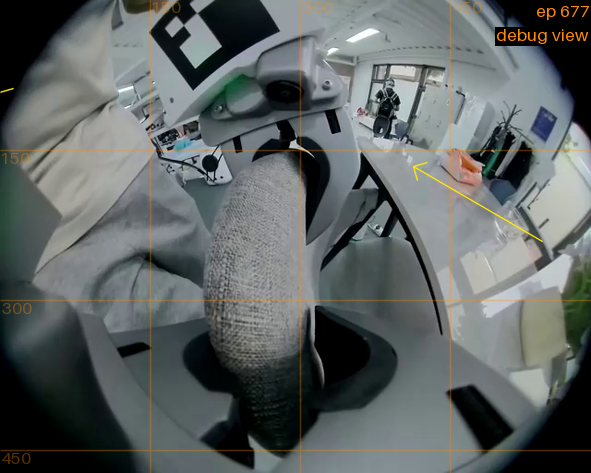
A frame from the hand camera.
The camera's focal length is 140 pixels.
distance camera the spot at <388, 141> about 0.28m
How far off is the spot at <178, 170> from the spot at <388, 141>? about 1.98m
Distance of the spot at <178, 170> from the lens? about 1.27m
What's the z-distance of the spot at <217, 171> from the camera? about 1.22m
